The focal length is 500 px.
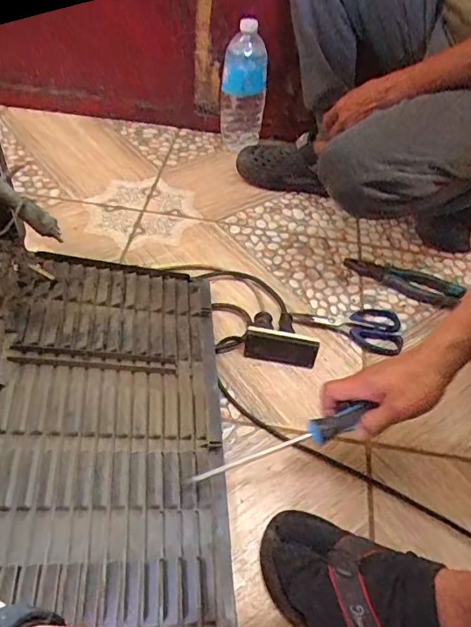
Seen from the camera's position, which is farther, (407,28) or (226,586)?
(407,28)

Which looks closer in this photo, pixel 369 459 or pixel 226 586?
pixel 226 586

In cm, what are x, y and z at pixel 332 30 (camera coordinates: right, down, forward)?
(16.2, -47.2, 83.0)

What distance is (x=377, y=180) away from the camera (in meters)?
0.653

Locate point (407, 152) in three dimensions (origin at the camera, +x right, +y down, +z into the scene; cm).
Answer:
(22.8, -21.3, 65.9)

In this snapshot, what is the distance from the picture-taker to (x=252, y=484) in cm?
58.8

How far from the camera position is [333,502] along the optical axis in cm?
58.1

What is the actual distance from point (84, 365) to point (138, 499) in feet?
0.582

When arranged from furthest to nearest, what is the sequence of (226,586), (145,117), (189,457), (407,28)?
1. (145,117)
2. (407,28)
3. (189,457)
4. (226,586)

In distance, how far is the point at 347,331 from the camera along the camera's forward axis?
30.03 inches

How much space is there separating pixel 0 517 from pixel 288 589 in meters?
0.293

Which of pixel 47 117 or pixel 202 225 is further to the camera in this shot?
pixel 47 117

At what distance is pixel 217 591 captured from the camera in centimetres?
49.0

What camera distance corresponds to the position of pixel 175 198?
94.8 centimetres

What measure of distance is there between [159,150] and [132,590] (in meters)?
0.869

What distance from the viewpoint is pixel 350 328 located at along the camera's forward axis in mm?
758

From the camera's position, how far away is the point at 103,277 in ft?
2.275

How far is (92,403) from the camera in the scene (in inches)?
22.98

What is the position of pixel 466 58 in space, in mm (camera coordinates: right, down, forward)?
(320, -354, 689)

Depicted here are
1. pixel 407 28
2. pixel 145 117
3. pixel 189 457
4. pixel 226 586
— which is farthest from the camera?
pixel 145 117

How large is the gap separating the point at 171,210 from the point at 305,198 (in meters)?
0.269

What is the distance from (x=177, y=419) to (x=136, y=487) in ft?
0.305

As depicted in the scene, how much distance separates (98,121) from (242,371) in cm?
73.9
